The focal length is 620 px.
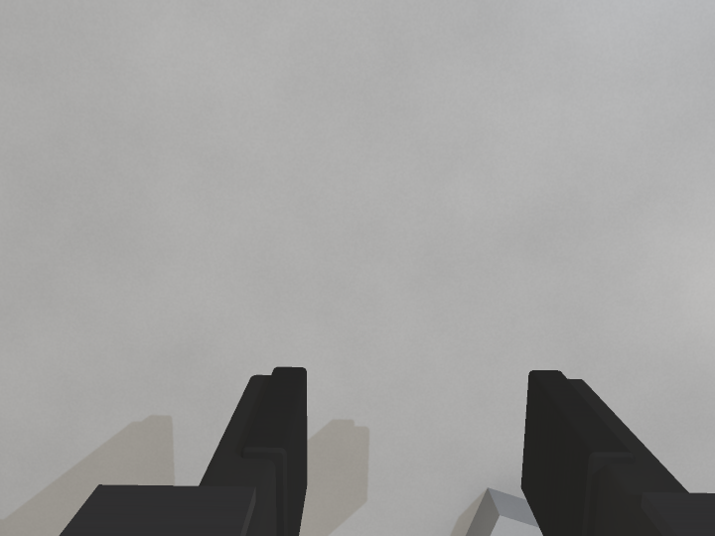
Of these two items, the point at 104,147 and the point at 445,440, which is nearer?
the point at 104,147

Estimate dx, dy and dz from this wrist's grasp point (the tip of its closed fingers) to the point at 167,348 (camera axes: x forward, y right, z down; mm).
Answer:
(52, -65, -9)

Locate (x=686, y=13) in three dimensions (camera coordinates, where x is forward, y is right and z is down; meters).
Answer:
(0.161, 0.085, -0.066)

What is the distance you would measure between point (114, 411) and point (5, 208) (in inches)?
2.49

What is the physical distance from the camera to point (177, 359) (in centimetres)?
17.6

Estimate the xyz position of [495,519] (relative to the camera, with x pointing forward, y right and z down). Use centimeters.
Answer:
(17.7, 3.9, 7.2)

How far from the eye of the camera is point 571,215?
0.172 meters

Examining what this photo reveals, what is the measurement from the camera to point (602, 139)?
0.167 m

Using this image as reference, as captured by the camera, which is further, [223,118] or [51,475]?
[51,475]

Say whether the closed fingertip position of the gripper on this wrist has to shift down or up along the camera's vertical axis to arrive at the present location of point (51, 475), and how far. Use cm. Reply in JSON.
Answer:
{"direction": "down", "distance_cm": 2.9}

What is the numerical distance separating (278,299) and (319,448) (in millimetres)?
47

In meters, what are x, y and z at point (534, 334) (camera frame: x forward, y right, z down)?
(0.179, 0.051, 0.019)

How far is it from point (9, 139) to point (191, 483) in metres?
0.108

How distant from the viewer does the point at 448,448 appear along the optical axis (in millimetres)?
186

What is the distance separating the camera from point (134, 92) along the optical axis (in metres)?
0.160

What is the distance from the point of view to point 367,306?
6.89 inches

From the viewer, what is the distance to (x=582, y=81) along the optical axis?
16.4 cm

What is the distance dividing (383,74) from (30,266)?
108 mm

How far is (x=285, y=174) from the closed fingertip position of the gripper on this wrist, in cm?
7.8

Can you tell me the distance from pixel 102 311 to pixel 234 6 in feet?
0.291

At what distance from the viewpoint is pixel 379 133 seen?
0.165 meters

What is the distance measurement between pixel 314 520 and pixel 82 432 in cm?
7.3

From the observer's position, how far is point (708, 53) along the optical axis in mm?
164
